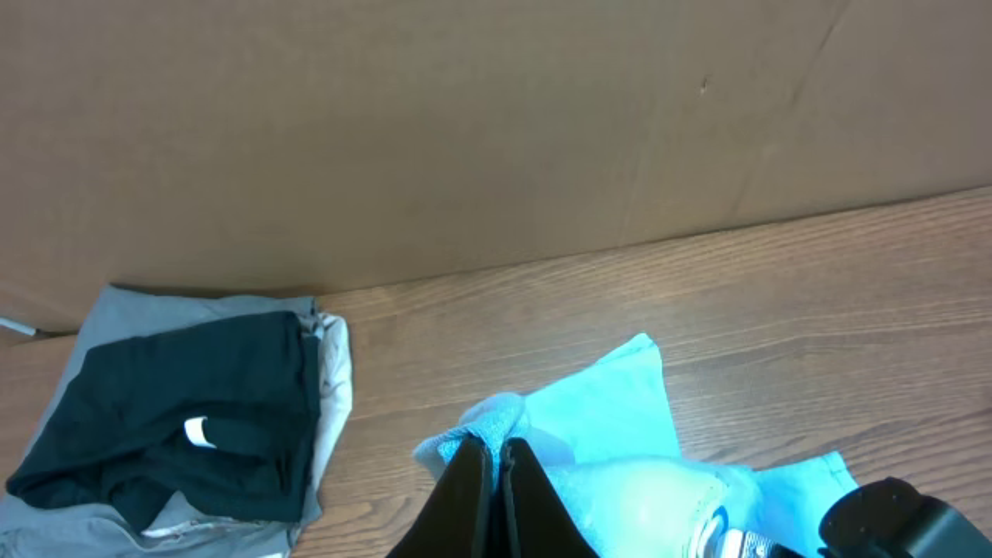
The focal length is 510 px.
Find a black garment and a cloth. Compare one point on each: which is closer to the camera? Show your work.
Black garment: pixel (225, 371), depth: about 47.5 cm
Cloth: pixel (84, 532), depth: about 43.0 cm
Compare the depths: 43.0 < 47.5
Answer: cloth
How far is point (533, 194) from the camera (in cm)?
51.2
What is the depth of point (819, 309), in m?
0.57
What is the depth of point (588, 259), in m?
0.63
